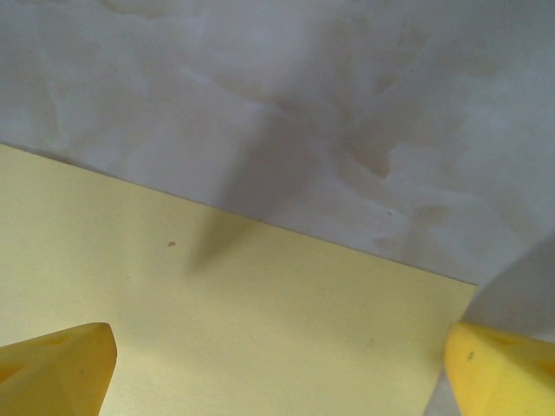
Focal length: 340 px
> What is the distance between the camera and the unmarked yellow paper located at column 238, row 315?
~3.9 inches
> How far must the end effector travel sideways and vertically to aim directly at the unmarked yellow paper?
0.5 inches left, 0.1 inches up
